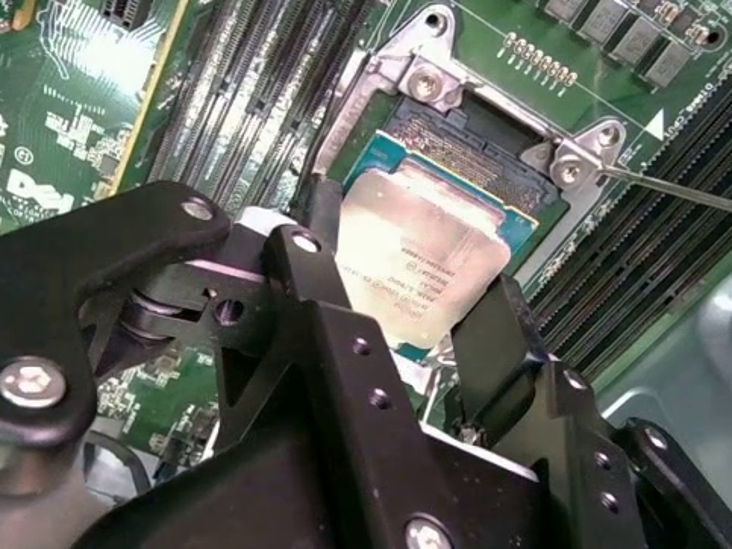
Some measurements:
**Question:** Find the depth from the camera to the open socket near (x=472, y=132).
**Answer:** 16.5 centimeters

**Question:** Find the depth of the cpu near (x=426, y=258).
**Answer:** 15.1 centimeters

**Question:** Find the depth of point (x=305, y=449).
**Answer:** 7.6 centimeters

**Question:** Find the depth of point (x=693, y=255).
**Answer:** 18.5 centimeters

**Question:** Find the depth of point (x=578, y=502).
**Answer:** 8.3 centimeters

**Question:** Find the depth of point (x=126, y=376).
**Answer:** 21.8 centimeters

